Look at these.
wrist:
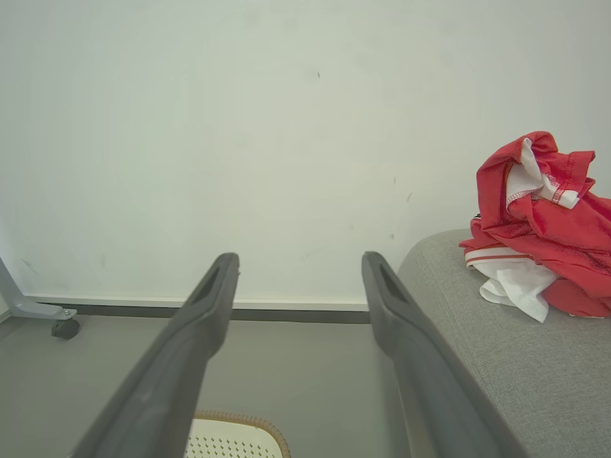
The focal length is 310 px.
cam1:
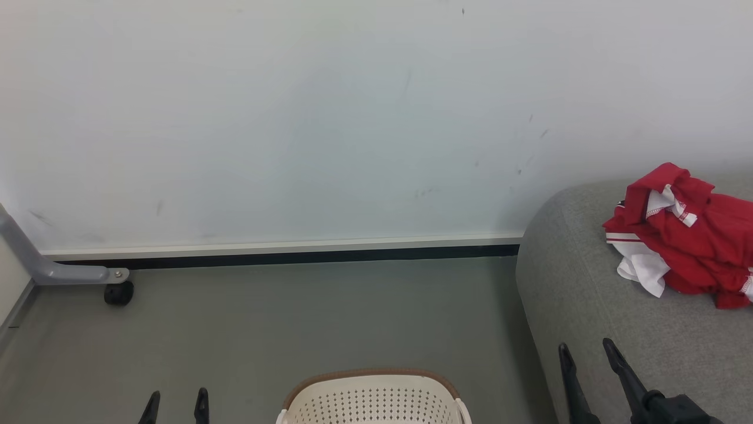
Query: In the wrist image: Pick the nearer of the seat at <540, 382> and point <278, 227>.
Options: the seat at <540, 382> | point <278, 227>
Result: the seat at <540, 382>
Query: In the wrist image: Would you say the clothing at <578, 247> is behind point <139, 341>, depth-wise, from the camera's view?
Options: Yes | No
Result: No
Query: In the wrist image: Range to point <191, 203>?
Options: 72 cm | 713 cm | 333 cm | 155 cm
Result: 72 cm
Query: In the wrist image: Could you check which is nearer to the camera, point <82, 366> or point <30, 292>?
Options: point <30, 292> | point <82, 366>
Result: point <82, 366>
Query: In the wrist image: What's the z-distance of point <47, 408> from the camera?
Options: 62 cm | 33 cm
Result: 62 cm
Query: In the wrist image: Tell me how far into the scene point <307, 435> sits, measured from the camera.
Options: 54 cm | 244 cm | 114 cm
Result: 54 cm
